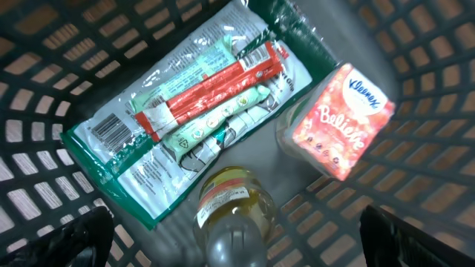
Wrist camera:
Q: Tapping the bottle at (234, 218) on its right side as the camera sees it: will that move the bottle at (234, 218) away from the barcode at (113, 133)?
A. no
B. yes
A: A.
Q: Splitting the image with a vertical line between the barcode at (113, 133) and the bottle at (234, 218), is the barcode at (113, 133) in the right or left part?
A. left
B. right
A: A.
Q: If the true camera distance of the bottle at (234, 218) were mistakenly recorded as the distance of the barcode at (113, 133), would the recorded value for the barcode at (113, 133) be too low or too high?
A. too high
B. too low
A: B.
